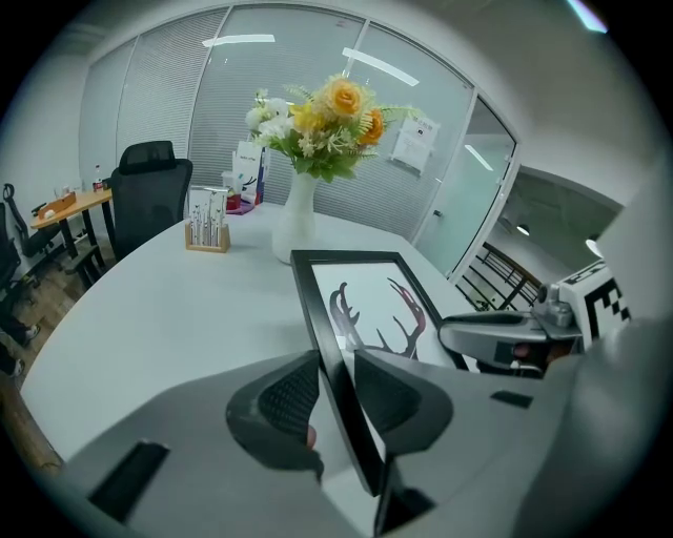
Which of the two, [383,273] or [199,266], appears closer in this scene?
[383,273]

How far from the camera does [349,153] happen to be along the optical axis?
0.273 metres

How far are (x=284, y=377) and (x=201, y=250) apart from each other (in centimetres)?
37.9

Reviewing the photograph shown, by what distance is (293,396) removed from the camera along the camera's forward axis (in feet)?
0.244

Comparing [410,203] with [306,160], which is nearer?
[306,160]

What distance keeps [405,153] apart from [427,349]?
1.444 meters

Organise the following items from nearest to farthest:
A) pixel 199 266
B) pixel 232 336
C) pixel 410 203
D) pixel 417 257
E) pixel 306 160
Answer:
pixel 232 336 → pixel 306 160 → pixel 199 266 → pixel 417 257 → pixel 410 203

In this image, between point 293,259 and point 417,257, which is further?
point 417,257

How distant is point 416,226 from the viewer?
56.15 inches

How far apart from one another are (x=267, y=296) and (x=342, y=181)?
1.171m

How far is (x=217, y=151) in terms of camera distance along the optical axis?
0.885 metres

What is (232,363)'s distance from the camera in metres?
0.156

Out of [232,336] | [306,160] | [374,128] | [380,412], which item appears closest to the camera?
[380,412]

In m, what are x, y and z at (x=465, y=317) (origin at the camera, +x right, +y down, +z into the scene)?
(0.154, 0.057, 0.152)

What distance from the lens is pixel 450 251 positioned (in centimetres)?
182.1

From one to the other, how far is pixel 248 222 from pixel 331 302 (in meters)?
0.505

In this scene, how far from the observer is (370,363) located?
90mm

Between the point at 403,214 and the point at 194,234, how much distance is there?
1482 millimetres

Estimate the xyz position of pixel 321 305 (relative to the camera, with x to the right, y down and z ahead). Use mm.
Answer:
(-12, 31, 135)

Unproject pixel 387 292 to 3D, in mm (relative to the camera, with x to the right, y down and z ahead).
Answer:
(56, 24, 163)

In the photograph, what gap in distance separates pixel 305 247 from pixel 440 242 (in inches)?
90.54

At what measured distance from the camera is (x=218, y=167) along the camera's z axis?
0.952 meters

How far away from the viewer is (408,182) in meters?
1.180
